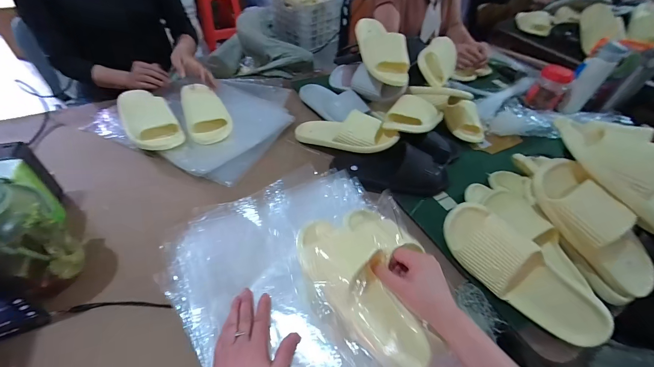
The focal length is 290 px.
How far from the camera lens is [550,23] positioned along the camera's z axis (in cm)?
122.2

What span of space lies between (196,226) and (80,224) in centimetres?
25.1

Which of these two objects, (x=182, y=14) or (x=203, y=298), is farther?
(x=182, y=14)

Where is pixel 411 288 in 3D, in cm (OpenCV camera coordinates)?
(11.7, 14.7, 40.1)

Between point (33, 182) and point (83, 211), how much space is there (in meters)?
0.103

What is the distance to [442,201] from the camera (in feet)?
2.172

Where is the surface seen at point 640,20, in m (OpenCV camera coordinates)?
(1.230, -0.641, 1.129)

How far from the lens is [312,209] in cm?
56.4

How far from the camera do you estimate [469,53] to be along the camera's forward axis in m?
1.082

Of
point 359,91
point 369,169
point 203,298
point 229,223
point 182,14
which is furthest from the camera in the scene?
point 182,14

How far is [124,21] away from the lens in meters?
0.933

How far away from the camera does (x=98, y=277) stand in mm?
473

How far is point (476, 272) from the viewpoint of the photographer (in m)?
0.504

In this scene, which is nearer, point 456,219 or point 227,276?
point 227,276

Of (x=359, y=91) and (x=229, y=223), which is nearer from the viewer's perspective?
(x=229, y=223)

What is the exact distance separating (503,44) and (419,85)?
0.946m

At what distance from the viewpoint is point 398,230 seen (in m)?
0.479

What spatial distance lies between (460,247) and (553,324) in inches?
6.85

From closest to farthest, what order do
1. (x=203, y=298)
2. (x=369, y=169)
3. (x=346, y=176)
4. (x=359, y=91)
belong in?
(x=203, y=298) → (x=346, y=176) → (x=369, y=169) → (x=359, y=91)

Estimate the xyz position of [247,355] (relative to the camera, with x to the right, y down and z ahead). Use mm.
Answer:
(-105, 228, 380)

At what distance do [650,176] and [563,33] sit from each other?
3.501 ft

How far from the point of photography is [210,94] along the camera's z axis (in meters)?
0.751

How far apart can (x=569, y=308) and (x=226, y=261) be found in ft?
1.796
